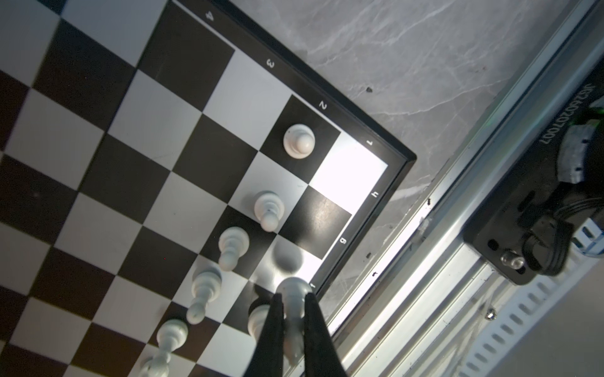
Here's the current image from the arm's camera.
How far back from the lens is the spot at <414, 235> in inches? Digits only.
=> 6.8
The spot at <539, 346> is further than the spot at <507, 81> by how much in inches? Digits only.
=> 2.2
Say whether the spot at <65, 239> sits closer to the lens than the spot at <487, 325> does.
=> yes
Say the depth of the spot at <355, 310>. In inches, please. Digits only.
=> 7.1
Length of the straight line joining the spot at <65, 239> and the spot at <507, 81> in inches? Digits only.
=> 10.6
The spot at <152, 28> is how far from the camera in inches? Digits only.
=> 3.7
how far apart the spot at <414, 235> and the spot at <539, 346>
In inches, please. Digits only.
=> 6.2
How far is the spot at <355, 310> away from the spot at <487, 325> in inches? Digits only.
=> 4.4
